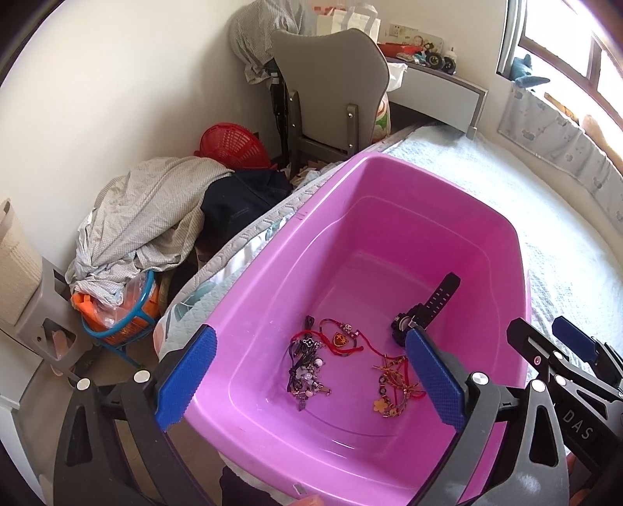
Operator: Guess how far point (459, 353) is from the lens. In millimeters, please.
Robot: 252 mm
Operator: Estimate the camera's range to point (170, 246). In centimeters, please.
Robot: 68.1 cm
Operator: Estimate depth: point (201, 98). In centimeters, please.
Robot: 81.6 cm
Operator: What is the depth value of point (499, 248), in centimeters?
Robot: 25.2 cm
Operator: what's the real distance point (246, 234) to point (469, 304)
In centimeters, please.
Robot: 41.8 cm
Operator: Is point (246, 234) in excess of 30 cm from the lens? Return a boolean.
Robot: True
